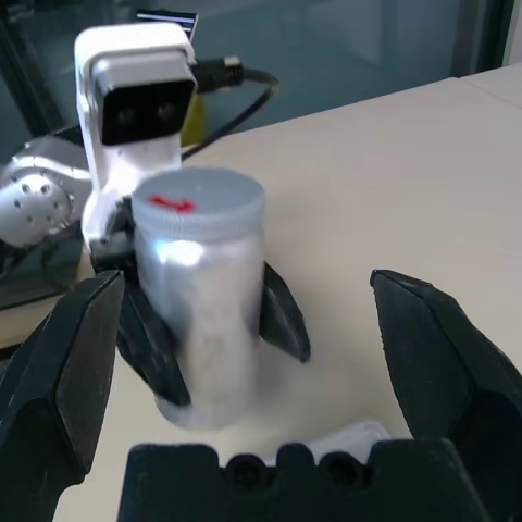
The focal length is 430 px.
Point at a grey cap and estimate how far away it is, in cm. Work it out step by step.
Pixel: (196, 203)
Endpoints: (132, 203), (264, 203)
Apparent span = 264 - 132 = 132 px
True span ≈ 5.1 cm
Depth = focal length * true span / apparent span = 430 * 5.1 / 132 = 16.6 cm
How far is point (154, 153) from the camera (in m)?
0.227
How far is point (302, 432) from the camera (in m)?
0.280
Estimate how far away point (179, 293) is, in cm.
16.7
